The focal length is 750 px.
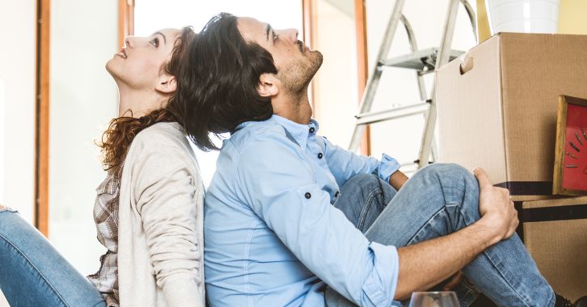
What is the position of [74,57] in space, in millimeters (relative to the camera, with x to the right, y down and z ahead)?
(-1435, -631, 4888)

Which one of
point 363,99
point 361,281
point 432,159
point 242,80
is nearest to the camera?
point 361,281

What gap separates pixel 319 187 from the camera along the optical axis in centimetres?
156

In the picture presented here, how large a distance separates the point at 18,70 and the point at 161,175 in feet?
12.3

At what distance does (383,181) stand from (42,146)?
134 inches

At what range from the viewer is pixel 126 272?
148 cm

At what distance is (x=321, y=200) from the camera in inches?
53.5

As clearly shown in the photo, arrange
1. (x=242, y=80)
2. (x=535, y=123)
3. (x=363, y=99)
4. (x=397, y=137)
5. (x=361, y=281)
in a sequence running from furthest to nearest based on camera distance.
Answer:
(x=397, y=137) > (x=363, y=99) > (x=535, y=123) > (x=242, y=80) > (x=361, y=281)

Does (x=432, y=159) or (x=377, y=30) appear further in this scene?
(x=377, y=30)

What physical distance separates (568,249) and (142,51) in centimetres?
120

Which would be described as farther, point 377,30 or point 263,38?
point 377,30

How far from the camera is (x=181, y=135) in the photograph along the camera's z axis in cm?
162

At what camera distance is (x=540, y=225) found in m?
2.01

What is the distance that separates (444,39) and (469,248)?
1.74 m

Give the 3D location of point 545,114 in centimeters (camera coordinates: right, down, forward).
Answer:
(68, -11, 207)

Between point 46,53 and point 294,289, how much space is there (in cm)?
384

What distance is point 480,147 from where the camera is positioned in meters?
2.16

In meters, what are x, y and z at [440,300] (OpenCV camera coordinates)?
(0.22, 0.22, 1.12)

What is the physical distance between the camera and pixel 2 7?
16.0ft

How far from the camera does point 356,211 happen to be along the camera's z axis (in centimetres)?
177

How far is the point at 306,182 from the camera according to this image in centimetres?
140

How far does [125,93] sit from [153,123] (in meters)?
0.22

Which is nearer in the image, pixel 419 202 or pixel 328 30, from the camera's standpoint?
pixel 419 202
